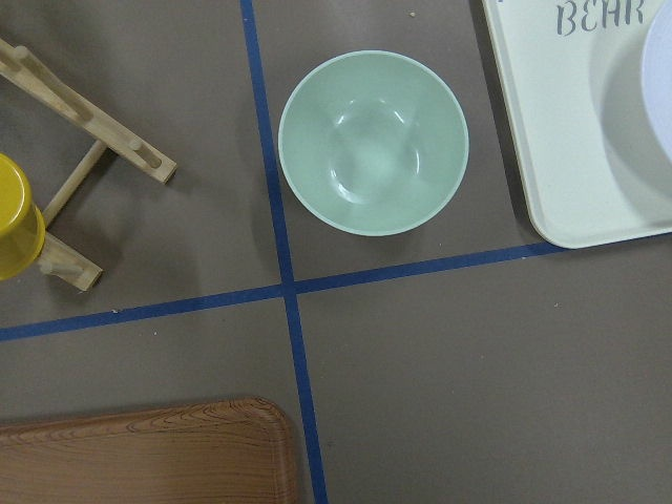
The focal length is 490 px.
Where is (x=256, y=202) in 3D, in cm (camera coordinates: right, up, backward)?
(-6.4, 4.2, -39.3)

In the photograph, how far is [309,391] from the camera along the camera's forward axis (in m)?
0.381

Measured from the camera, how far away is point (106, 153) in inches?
15.51

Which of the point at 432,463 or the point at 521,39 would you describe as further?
the point at 521,39

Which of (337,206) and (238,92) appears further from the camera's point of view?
(238,92)

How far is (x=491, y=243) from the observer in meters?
0.396

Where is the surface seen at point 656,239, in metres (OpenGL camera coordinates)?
(0.265, 0.012, -0.401)

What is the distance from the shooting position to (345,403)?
381mm

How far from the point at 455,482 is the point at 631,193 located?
274 mm

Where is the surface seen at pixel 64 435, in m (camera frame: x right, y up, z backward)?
(-0.200, -0.134, -0.358)

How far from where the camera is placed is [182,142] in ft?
1.301

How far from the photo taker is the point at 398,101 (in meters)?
0.370

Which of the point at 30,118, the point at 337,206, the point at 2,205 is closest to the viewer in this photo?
the point at 2,205

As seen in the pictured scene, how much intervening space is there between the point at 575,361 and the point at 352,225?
0.700 ft

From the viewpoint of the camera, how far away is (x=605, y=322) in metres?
0.393

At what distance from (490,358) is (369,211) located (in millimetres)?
152

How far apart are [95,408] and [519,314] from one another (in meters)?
0.340

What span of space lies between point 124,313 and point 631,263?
0.410 meters

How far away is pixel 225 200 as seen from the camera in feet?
1.290

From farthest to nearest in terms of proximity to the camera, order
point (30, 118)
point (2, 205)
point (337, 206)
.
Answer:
point (30, 118), point (337, 206), point (2, 205)

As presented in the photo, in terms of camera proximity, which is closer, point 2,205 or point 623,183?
point 2,205

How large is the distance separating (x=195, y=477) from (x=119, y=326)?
12.9cm

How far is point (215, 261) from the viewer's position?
1.275ft
